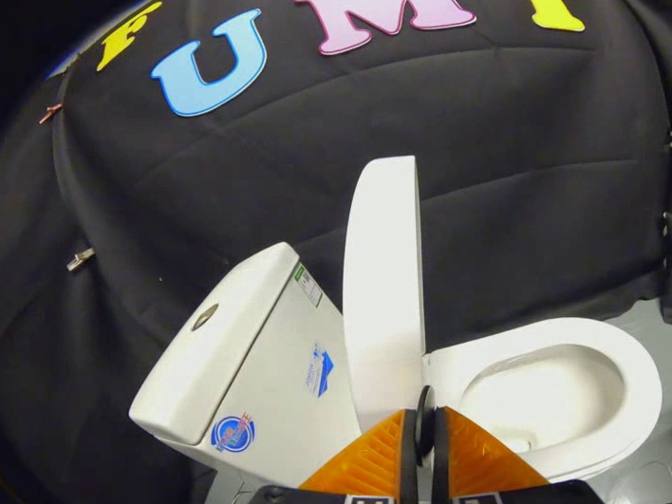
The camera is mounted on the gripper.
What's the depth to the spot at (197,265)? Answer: 821 mm
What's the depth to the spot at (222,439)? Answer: 223 mm
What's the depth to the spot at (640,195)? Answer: 546 mm
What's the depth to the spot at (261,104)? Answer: 590 mm
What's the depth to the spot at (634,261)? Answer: 644 mm
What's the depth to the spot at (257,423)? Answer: 272 mm
